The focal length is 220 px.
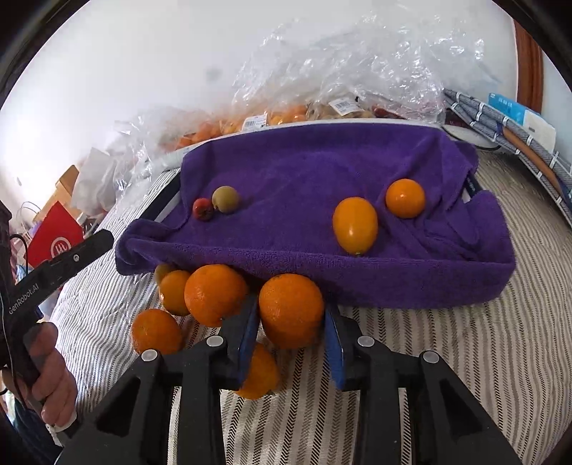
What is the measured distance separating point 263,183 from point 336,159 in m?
0.086

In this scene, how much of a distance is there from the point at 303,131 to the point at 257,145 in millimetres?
66

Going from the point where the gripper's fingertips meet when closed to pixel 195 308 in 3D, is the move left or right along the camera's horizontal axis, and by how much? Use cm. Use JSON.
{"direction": "left", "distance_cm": 5.8}

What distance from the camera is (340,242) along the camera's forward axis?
14.5 centimetres

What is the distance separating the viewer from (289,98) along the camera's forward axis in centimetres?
33.5

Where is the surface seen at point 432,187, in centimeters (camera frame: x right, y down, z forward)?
(13.2, -5.2, 17.1)

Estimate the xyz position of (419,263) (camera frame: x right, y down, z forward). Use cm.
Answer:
(6.5, 1.0, 9.7)

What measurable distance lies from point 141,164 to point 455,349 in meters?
0.463

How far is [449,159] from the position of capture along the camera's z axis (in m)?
0.166

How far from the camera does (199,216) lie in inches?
8.15

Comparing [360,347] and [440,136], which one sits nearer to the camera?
[360,347]

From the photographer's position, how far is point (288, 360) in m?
0.117

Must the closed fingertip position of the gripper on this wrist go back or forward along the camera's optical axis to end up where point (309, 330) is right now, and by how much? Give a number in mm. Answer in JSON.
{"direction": "back", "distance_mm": 31}

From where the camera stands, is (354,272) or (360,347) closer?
(360,347)

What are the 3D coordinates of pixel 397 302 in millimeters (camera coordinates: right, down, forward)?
(63, 35, 115)

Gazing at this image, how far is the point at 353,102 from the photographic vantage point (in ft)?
0.948

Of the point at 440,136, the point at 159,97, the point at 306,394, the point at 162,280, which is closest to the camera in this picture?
the point at 306,394

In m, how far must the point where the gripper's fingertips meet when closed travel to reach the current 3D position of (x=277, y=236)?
0.065

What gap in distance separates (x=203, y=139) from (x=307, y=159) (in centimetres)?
24.8

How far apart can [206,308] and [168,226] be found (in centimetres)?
14.6

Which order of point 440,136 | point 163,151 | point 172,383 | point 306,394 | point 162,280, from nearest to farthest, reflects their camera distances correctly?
point 172,383 → point 306,394 → point 162,280 → point 440,136 → point 163,151

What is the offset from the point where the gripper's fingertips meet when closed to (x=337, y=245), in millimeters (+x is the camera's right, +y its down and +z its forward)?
(33, -35, 28)

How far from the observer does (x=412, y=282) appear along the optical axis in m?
0.102

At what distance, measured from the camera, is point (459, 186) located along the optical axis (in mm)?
145

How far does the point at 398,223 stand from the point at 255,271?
10.9cm

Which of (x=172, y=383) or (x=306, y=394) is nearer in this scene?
(x=172, y=383)

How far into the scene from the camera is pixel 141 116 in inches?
10.32
